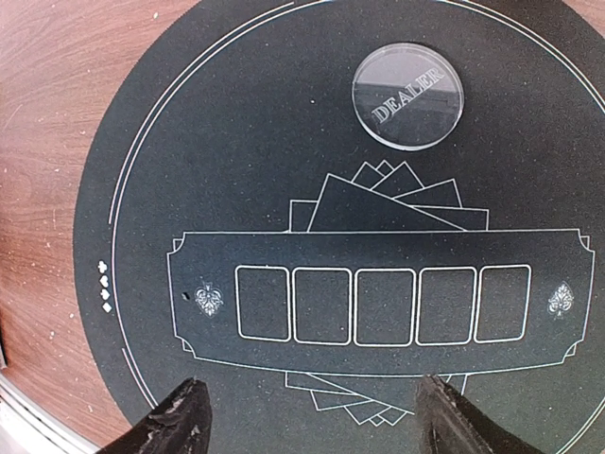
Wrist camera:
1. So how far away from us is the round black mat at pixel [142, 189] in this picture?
7.9 inches
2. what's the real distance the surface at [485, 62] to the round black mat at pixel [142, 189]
9.2 inches
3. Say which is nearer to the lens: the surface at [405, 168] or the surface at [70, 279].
the surface at [405, 168]
